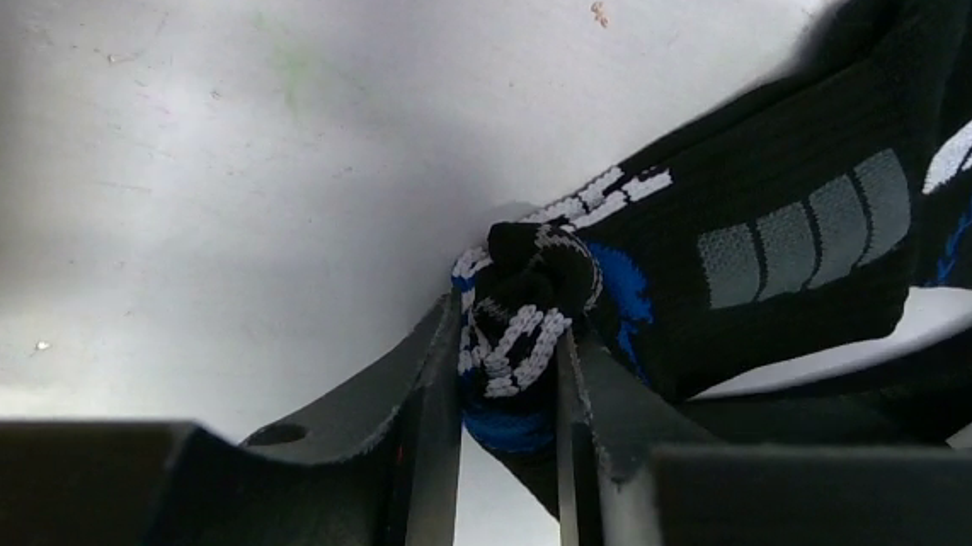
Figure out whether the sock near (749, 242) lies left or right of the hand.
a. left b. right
b
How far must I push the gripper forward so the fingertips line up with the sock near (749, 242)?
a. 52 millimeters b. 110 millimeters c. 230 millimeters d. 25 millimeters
d
